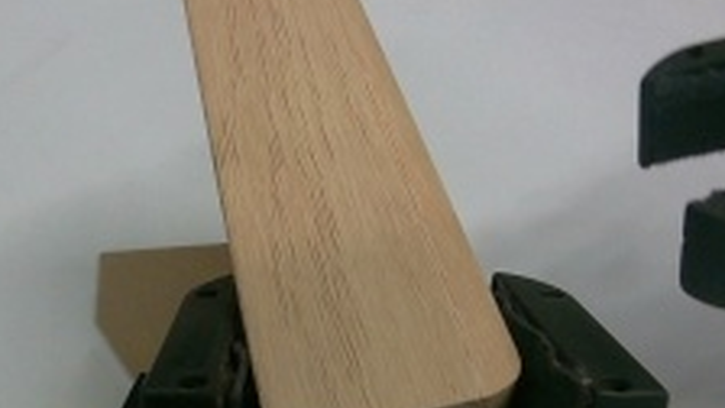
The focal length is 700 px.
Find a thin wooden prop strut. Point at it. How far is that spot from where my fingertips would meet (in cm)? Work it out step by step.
Where the fingertips would meet: pixel (371, 351), depth ≈ 11.2 cm
Thin wooden prop strut: pixel (380, 348), depth ≈ 7.1 cm
Forward = object depth - fingertip depth = 7.1 - 11.2 = -4.1 cm
Right of the fingertips ≈ -0.3 cm
Down from the fingertips ≈ -0.3 cm
Total distance = √(forward² + right² + down²) = √((-4.1)² + (-0.3)² + (-0.3)²) = 4.1 cm
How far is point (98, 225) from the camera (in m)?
0.237
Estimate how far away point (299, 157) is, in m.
0.085
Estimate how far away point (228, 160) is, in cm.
8.7
